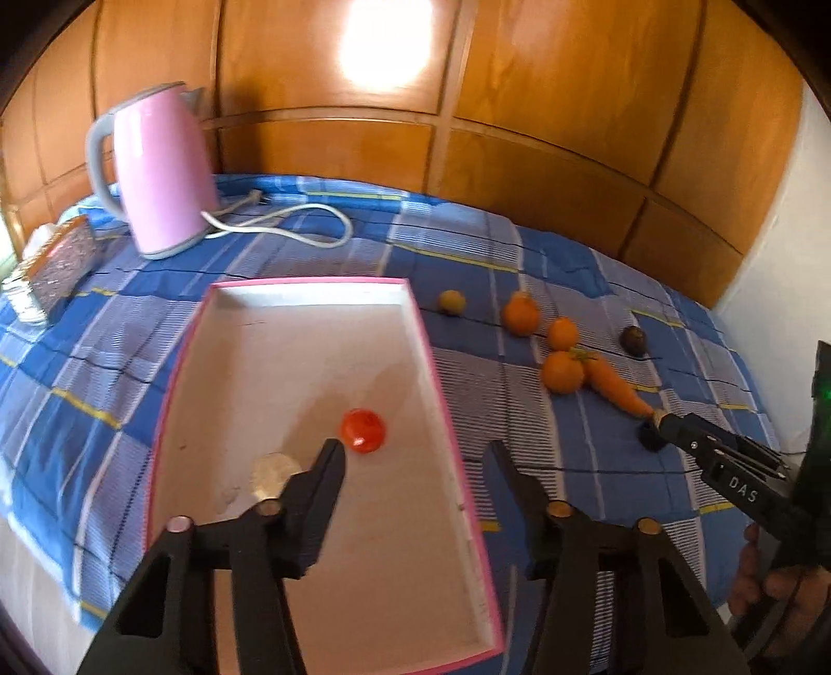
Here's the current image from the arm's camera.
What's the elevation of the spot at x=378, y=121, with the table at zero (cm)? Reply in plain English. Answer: Its height is 14 cm.
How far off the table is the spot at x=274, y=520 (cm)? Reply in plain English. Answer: Its height is 12 cm.
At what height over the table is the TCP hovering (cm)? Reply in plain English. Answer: The tips are 8 cm up.
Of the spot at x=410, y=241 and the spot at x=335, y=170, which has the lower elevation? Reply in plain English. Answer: The spot at x=410, y=241 is lower.
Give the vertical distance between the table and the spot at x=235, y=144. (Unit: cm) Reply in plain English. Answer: Its height is 10 cm.
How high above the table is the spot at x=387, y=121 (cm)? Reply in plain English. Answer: It's 14 cm up.
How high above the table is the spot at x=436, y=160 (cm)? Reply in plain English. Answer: It's 8 cm up.
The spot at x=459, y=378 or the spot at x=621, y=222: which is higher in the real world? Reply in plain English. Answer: It's the spot at x=621, y=222.
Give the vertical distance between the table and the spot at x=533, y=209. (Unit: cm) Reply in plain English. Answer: It's 4 cm up.
